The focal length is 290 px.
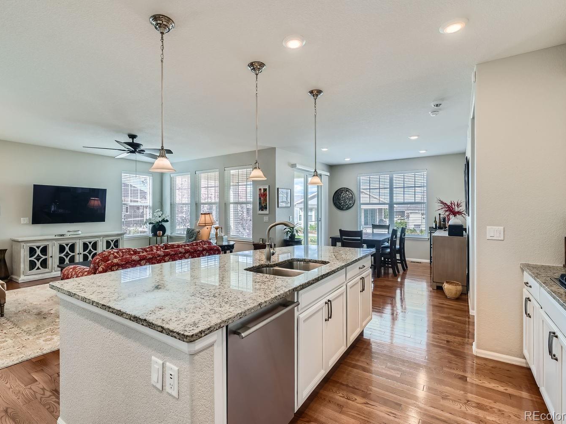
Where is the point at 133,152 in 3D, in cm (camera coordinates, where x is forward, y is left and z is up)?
(470, 252, 99)

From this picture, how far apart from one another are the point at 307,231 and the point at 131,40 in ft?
18.6

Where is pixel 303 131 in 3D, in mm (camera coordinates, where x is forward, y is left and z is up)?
(4744, -334, 1324)

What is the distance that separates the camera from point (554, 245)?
7.78 feet

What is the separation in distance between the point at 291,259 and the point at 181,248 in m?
1.43

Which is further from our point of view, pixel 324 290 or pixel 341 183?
pixel 341 183

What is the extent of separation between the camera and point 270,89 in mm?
3091

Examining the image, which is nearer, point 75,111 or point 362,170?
point 75,111

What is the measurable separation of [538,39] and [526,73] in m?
0.27

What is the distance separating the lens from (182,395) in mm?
1064

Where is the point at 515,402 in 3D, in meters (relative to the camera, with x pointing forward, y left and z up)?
(2.05, -1.59, -1.31)

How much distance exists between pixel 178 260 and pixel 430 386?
2381mm

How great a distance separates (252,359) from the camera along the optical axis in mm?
1356

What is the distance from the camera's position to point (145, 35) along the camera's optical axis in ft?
6.87

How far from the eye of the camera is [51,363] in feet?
8.03

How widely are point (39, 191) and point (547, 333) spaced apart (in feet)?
24.4

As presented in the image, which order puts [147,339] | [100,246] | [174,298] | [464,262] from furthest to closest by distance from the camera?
[100,246] → [464,262] → [174,298] → [147,339]

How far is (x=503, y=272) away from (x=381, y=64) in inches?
82.5

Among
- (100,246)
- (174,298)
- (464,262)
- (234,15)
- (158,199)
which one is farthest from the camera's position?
(158,199)

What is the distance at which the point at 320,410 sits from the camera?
193cm

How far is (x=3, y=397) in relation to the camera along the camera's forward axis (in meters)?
1.99

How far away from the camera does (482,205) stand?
2611 millimetres
